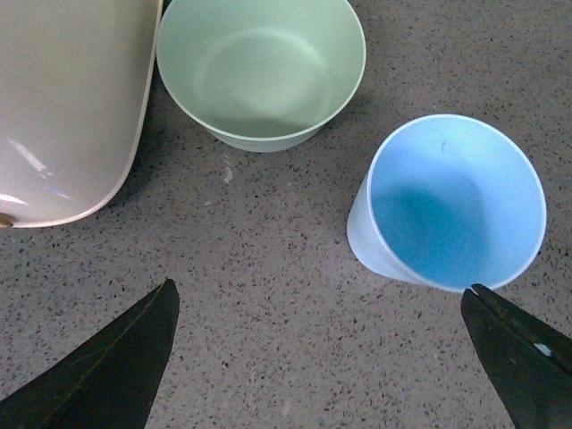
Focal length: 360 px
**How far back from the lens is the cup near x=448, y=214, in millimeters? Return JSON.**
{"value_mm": 206}

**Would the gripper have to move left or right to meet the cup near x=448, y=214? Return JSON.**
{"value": "right"}

